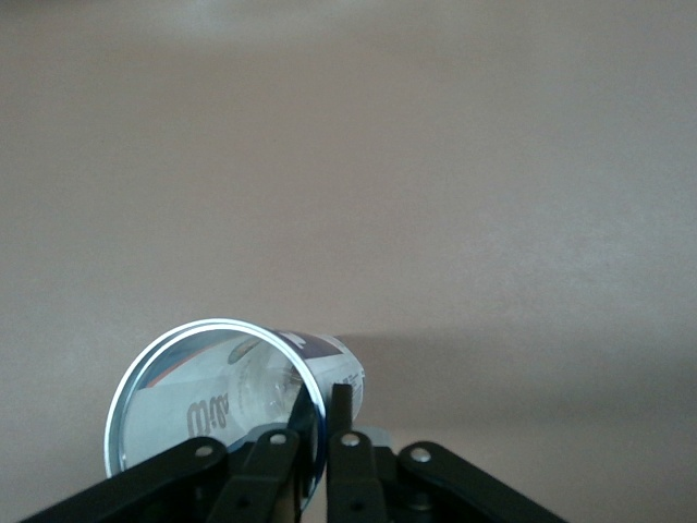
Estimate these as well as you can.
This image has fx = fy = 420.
The tennis can at pixel (206, 382) is at a depth of 199 millimeters.
Measured in 3D, the distance from the surface at (471, 216) to the tennis can at pixel (206, 382) is 251 millimeters.
The surface at (471, 216) is more remote from the camera than the surface at (366, 507) by 269 millimeters.
In this image, the depth of the surface at (650, 302) is roughly 334 millimeters.
The estimated depth of the surface at (223, 110) from the camera is 390 millimeters.
The range from the camera to the surface at (127, 366) is 352 millimeters.
